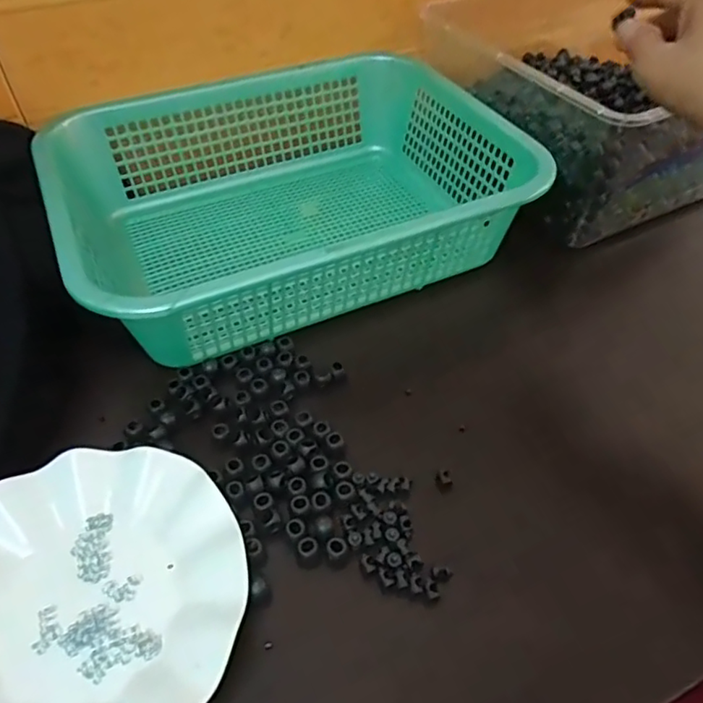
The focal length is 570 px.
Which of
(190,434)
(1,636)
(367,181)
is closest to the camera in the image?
(1,636)

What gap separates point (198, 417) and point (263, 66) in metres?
0.376

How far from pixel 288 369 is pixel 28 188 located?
0.249 metres

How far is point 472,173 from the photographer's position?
554 mm

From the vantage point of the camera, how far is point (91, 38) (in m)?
0.498

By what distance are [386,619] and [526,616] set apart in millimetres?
85

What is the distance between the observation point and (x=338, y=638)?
33.0 cm

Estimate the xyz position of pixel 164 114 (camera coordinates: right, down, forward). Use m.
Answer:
(-0.181, -0.230, 0.557)

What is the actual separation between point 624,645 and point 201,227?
487 mm

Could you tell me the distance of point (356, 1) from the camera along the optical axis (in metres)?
0.580

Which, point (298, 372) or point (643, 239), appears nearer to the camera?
point (298, 372)

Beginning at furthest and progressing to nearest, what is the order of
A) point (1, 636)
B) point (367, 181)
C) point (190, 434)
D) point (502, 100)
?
point (367, 181)
point (502, 100)
point (190, 434)
point (1, 636)

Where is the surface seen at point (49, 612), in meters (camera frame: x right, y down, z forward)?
(-0.173, 0.149, 0.328)

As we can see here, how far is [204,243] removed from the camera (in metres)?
0.559

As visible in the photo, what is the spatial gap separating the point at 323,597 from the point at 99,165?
0.445m

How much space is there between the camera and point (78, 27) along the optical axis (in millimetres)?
487

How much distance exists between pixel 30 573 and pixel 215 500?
0.115 m

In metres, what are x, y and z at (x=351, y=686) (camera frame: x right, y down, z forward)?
(0.000, 0.184, 0.315)

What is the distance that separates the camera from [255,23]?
559 millimetres

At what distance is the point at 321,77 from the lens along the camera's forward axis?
602 mm

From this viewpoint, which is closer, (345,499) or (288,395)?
(345,499)

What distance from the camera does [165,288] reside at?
0.514m

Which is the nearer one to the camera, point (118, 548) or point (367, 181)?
point (118, 548)
